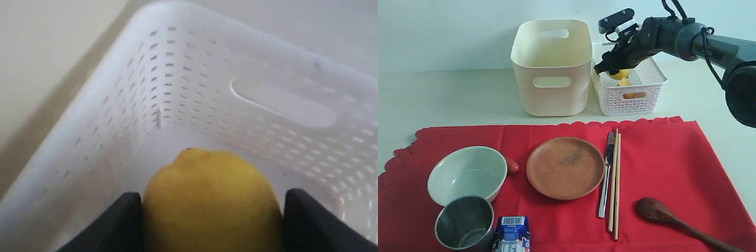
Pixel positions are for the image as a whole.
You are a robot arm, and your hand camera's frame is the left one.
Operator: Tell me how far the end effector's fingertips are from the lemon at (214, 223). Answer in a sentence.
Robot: From the fingertips, the distance to the lemon at (214, 223) comes to 0.017 metres.
